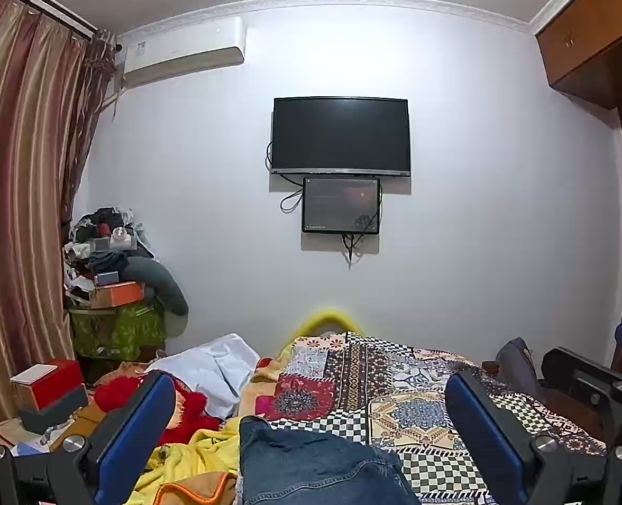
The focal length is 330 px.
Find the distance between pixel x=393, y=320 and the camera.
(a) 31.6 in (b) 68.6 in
b
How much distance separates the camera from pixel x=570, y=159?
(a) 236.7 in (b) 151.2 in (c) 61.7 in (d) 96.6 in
c
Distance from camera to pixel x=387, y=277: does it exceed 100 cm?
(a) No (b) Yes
b
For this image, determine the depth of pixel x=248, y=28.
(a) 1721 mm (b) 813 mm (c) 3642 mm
a
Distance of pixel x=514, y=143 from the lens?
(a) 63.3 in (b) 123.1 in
a
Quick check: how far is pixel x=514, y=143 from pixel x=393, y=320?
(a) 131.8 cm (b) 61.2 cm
a
